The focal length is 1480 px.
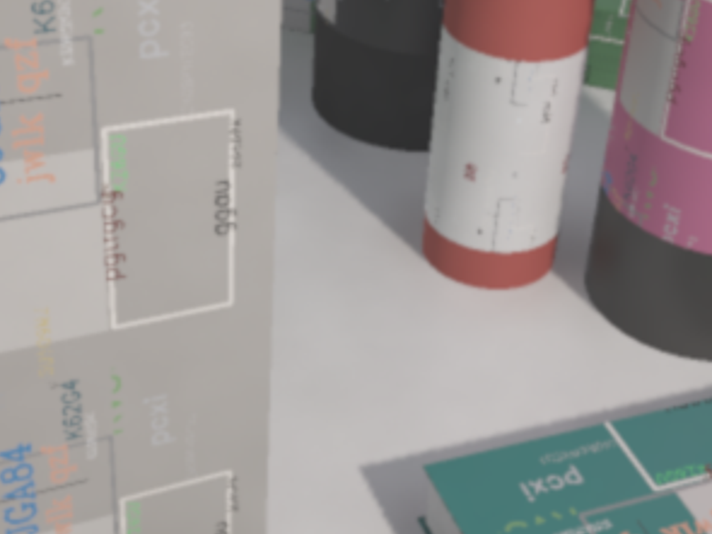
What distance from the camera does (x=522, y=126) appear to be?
443 millimetres

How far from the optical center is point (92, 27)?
25.4 cm

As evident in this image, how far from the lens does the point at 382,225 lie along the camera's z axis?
0.505m

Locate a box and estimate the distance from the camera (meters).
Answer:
[49,143], 0.263 meters

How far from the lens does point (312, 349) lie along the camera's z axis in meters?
0.449

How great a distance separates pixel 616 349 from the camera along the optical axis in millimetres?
456

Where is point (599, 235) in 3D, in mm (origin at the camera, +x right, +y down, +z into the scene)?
(77, -10, 463)

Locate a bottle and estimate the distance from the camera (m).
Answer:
(510, 68), 0.432 m

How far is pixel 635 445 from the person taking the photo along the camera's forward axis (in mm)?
390

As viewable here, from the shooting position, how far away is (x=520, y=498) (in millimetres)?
371

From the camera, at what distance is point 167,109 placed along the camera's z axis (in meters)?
0.268
